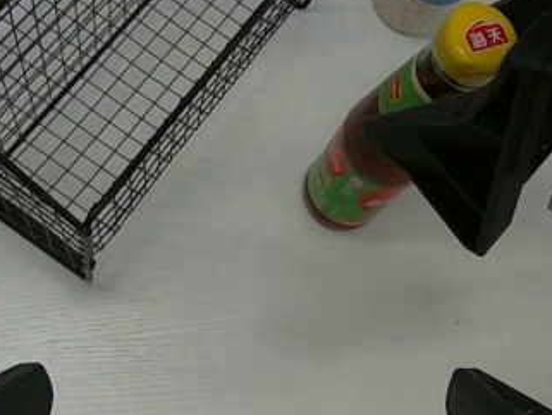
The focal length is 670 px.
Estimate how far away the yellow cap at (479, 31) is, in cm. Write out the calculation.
Actual size ≈ 3.4 cm
Endpoints: (452, 76), (495, 7)
Apparent size = √((495 - 452)² + (76 - 7)²) = 81 px
Depth = focal length · actual size / apparent size = 670 · 3.4 / 81 = 28.1 cm
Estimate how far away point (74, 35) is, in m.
0.424
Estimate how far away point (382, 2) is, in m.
0.469
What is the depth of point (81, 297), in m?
0.397
